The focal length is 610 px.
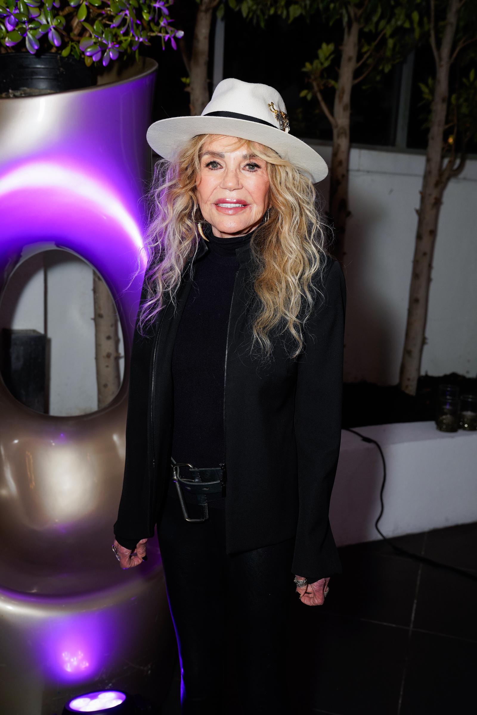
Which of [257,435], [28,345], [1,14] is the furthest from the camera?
[28,345]

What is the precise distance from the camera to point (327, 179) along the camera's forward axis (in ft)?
12.3

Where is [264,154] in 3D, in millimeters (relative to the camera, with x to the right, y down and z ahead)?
(52, -408, 1231)

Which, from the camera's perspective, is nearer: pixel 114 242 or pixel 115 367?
pixel 114 242

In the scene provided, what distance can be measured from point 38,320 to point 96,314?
0.87 ft

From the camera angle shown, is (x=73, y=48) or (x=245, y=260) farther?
(x=73, y=48)

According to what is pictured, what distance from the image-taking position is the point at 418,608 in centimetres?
231

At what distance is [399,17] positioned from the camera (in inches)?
121

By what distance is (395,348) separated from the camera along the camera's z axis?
4254 millimetres

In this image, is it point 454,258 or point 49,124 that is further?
point 454,258

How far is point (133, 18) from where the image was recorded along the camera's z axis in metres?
1.62

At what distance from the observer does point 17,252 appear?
5.48 ft

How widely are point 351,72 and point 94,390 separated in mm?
2103

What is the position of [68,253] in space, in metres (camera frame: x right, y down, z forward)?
(-0.87, -0.54, 3.14)

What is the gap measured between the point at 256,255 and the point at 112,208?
22.0 inches

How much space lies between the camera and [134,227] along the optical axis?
1.63 m

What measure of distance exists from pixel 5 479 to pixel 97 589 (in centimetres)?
43

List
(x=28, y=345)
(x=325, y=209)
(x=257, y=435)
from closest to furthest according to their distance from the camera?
(x=257, y=435), (x=28, y=345), (x=325, y=209)

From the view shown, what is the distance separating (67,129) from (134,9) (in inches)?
15.9

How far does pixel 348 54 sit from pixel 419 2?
536 mm

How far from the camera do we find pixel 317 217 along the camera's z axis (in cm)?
131

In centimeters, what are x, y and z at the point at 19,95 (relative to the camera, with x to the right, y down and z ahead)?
(-60, -72, 168)

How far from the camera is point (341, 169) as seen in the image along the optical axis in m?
3.18
